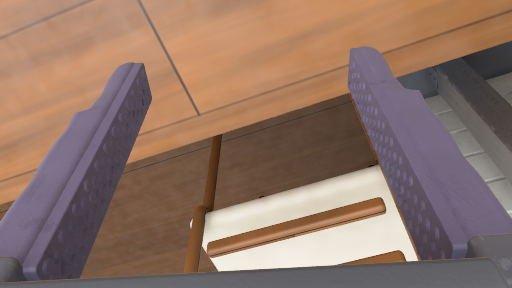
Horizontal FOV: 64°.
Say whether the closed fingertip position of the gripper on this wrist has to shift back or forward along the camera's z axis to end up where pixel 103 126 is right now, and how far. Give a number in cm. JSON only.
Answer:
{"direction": "back", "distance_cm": 4.2}

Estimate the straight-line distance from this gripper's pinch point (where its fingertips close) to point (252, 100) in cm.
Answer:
25.1

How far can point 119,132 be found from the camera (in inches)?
5.09

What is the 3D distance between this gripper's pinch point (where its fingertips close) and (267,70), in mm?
236

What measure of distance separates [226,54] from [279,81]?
0.059m

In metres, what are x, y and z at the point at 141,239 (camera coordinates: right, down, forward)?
(-0.450, 0.376, 1.607)

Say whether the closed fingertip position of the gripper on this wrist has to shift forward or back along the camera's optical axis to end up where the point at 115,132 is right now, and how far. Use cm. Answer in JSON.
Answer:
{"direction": "back", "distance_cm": 4.0}

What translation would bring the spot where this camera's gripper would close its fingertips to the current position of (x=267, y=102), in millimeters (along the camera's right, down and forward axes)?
(15, -14, 252)

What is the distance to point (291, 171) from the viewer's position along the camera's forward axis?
141.5 centimetres

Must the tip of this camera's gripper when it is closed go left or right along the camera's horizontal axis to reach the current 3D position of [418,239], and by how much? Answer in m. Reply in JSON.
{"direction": "right", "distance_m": 0.042}

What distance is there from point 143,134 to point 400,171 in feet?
1.210

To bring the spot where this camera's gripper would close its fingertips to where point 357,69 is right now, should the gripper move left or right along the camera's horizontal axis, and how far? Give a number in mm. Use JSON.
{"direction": "right", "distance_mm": 40}

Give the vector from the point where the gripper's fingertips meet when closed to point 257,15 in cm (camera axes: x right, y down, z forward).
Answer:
(0.5, -8.7, 20.1)

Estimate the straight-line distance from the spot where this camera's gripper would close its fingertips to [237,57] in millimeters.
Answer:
231

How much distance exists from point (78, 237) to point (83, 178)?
1.5 cm

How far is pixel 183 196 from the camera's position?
1.479 meters

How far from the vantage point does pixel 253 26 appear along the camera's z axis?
37.3 cm

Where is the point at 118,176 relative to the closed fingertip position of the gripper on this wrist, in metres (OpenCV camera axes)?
(-0.040, 0.038, -0.038)

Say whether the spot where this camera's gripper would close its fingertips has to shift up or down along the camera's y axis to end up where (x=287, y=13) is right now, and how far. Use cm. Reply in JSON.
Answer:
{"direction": "up", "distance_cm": 8.9}

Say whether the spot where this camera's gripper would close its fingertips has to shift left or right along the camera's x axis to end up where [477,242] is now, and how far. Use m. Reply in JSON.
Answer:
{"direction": "right", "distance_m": 0.045}
